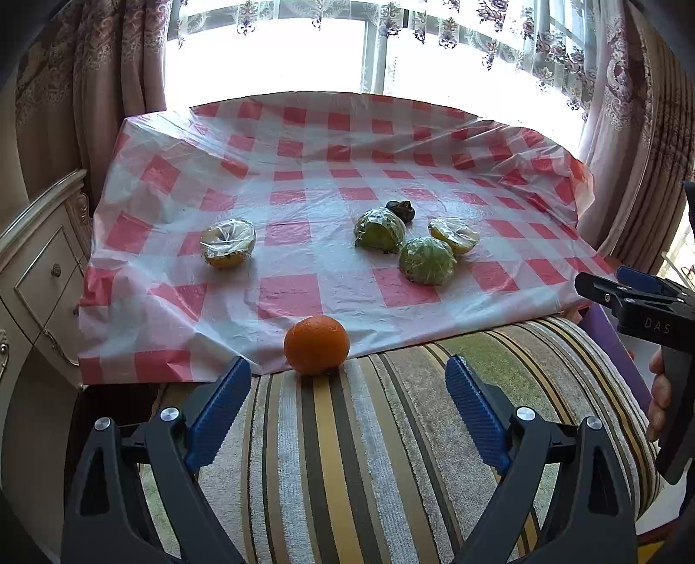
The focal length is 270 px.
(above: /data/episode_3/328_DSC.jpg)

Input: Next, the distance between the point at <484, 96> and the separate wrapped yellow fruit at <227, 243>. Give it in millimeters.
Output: 952
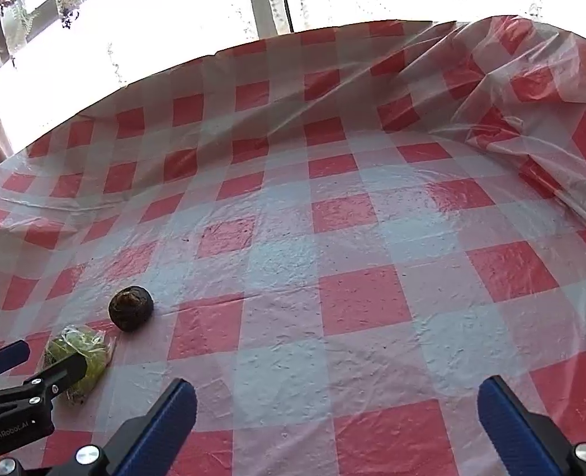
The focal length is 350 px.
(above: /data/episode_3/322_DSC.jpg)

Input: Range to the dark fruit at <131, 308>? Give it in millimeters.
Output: 255
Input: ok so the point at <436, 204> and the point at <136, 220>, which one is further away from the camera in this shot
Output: point at <136, 220>
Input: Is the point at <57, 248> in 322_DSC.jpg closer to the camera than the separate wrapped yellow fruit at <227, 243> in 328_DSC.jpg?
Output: No
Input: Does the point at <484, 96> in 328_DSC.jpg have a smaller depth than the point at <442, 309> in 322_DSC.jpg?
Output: No
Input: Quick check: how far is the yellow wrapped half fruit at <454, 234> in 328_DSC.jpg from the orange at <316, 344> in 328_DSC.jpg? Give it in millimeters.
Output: 215
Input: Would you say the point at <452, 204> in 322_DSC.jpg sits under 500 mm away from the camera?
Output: Yes
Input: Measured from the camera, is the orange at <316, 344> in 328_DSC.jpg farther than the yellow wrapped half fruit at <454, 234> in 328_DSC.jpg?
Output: No
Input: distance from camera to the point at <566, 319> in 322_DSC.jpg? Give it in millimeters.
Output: 166
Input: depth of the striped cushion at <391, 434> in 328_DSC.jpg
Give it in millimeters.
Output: 130
